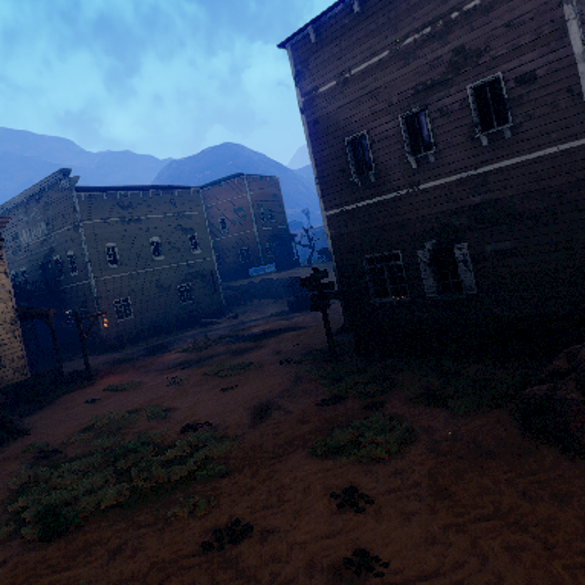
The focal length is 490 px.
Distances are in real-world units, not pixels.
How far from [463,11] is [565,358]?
8702 millimetres

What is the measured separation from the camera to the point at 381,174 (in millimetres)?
15296

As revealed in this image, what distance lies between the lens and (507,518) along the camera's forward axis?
6.86 metres

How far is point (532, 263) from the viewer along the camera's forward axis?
42.5 feet

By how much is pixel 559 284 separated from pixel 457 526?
7791mm

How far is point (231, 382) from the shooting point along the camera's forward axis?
17.1m

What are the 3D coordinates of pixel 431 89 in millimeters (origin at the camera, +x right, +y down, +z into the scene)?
(3663, -5533, 13661)

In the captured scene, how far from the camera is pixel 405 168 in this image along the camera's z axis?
48.2 ft

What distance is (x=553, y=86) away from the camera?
11.8 metres

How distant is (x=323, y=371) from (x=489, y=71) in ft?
30.7

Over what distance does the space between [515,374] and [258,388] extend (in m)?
7.08

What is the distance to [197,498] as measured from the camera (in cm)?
862

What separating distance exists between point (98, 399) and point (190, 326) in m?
20.3

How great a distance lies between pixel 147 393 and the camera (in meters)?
17.8

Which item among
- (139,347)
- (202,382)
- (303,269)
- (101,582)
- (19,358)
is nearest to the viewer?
(101,582)

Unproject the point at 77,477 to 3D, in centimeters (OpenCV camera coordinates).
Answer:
(-489, 417, 1067)

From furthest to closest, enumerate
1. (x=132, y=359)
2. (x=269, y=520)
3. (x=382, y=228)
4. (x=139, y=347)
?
(x=139, y=347), (x=132, y=359), (x=382, y=228), (x=269, y=520)

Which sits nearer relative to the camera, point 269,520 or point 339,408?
point 269,520

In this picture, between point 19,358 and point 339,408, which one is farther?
point 19,358

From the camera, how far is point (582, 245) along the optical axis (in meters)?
12.1

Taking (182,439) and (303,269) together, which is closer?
(182,439)

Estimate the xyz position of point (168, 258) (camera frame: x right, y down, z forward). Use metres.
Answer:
(-9.81, -2.65, 37.16)

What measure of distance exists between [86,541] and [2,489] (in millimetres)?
4491
